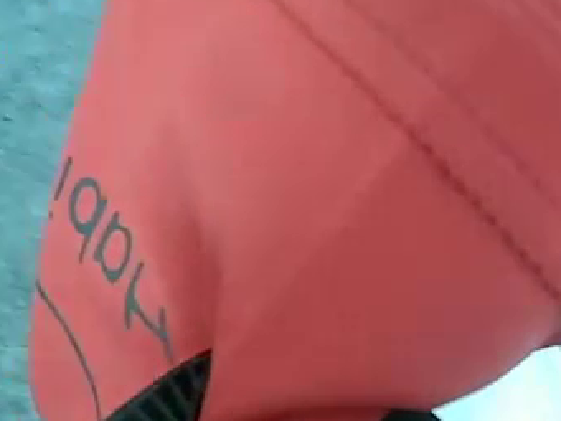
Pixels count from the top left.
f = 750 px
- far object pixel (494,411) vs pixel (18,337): pixel (18,337)
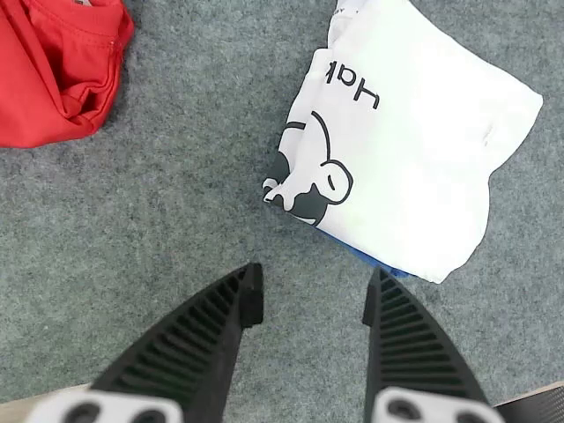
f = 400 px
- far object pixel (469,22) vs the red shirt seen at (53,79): pixel (469,22)
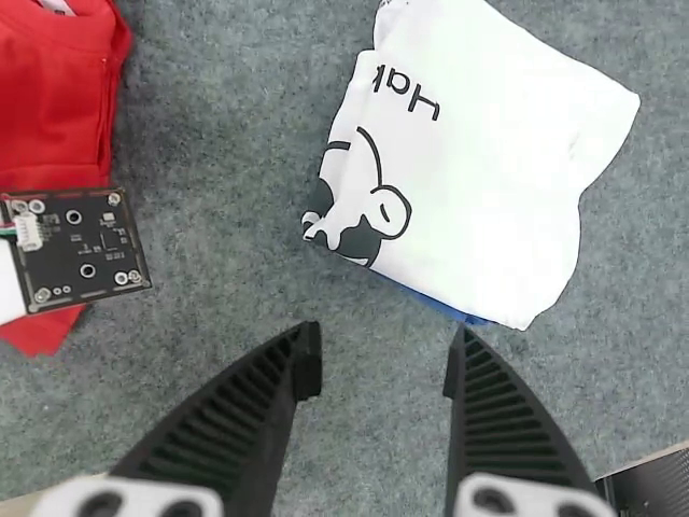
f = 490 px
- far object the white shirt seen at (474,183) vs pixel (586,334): pixel (586,334)
